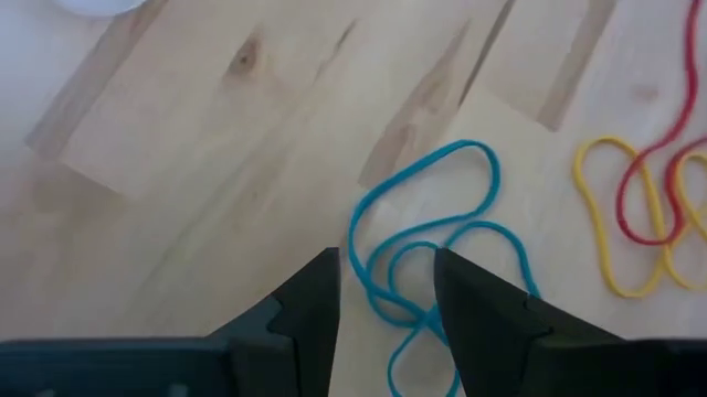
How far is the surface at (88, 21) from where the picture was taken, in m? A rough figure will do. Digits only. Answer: 0.13
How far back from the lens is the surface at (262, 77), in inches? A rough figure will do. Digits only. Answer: 5
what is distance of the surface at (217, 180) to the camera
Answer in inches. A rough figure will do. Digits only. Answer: 5
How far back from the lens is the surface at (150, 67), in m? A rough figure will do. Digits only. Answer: 0.13
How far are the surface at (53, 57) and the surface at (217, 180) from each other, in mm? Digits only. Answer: 72
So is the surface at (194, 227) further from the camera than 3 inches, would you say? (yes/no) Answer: yes
